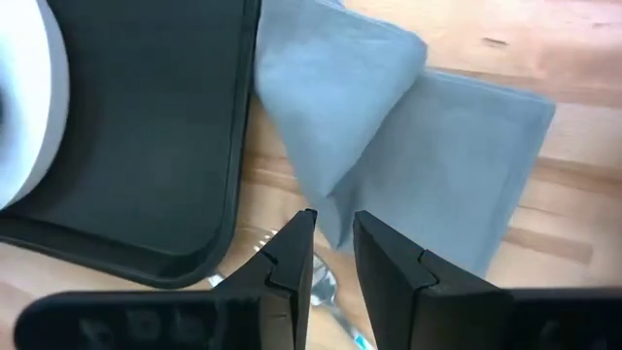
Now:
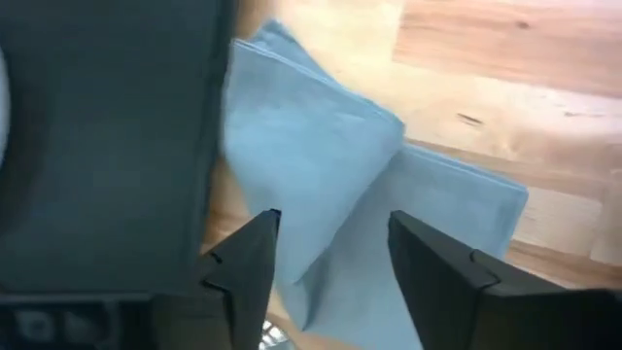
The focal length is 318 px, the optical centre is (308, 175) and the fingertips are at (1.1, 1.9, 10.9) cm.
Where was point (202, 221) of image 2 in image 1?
[240, 163]
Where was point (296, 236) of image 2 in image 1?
[327, 159]
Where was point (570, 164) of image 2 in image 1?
[599, 77]
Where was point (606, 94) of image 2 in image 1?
out of view
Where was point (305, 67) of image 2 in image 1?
[330, 1]
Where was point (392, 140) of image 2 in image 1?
[413, 58]
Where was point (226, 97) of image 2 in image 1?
[258, 40]
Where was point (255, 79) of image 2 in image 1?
[284, 17]
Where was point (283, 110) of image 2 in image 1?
[311, 46]
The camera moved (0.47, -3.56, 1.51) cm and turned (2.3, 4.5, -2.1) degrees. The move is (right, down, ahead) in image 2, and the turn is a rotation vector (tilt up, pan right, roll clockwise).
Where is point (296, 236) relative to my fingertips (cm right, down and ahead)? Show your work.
In image 1: (327, 159)
Lens distortion: small
Without the rotation = (327, 159) rotated by (-2.3, -4.5, 2.1) degrees = (302, 172)
Parallax in y = 172 - 236 = -64 px
Pixels from centre = 172 - 175 = -3 px
Depth = (focal length * move down - pixels from centre * move ahead) / parallax = (318 * (-3.56) - (-3) * 1.51) / (-64) = (-1132.08 - (-4.53)) / (-64) = -1127.55 / (-64) = 17.6 cm
Right of the camera = (x - centre x) * depth / focal length = (296 - 308) * 17.6 / 318 = -0.7 cm
Down from the camera = (y - centre y) * depth / focal length = (236 - 175) * 17.6 / 318 = 3.4 cm
Offset = (right, down, depth) - fingertips = (-0.7, 3.4, 17.6) - (1.1, 1.9, 10.9) = (-1.8, 1.5, 6.7) cm
Between the fingers? no
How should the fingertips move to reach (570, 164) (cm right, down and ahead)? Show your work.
In image 1: (599, 77)
Lens distortion: small
Without the rotation = (599, 77) rotated by (-2.3, -4.5, 2.1) degrees = (556, 106)
Parallax in y = 106 - 164 = -58 px
Pixels from centre = 106 - 175 = -69 px
Depth = (focal length * move down - pixels from centre * move ahead) / parallax = (318 * (-3.56) - (-69) * 1.51) / (-58) = (-1132.08 - (-104.19)) / (-58) = -1027.89 / (-58) = 17.7 cm
Right of the camera ≈ 14.8 cm
Down from the camera ≈ -0.6 cm
Offset = (right, down, depth) - fingertips = (14.8, -0.6, 17.7) - (1.1, 1.9, 10.9) = (13.7, -2.5, 6.8) cm
Between the fingers? no
